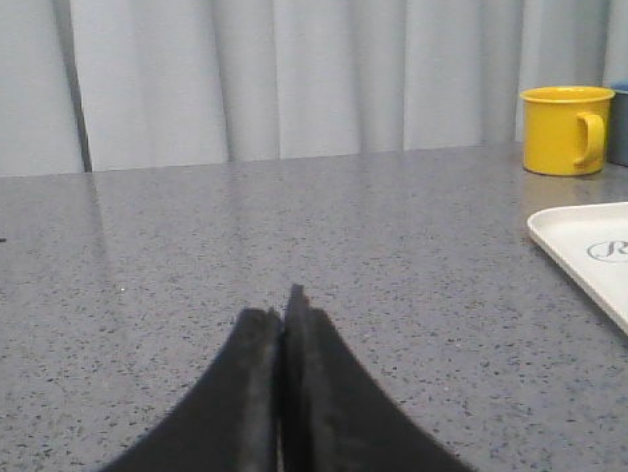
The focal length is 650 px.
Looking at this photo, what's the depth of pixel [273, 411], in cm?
Approximately 8.5 centimeters

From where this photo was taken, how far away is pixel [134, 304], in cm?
Approximately 39.3 centimeters

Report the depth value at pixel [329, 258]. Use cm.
Approximately 44.0 centimeters

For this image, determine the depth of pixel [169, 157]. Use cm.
Approximately 70.6 centimeters

